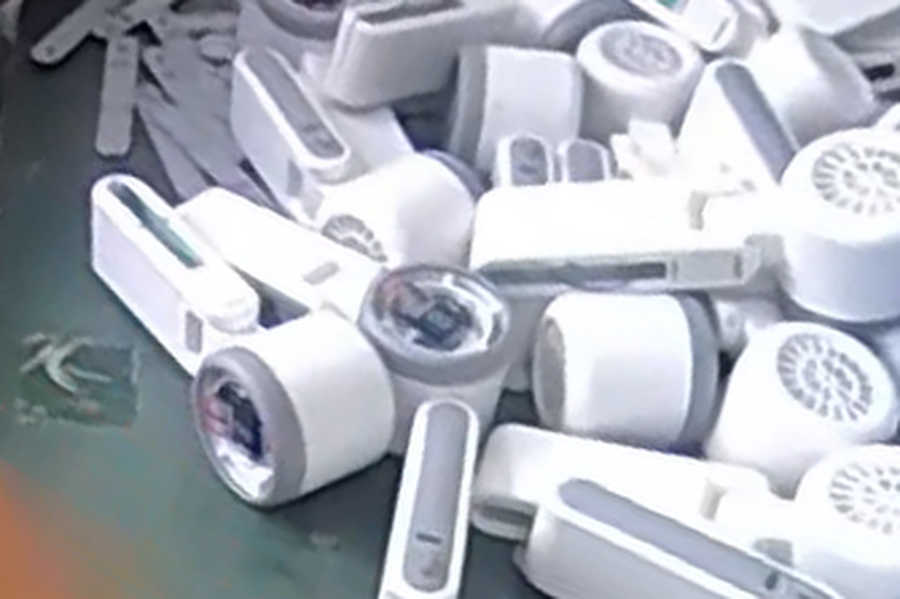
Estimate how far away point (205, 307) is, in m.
0.57
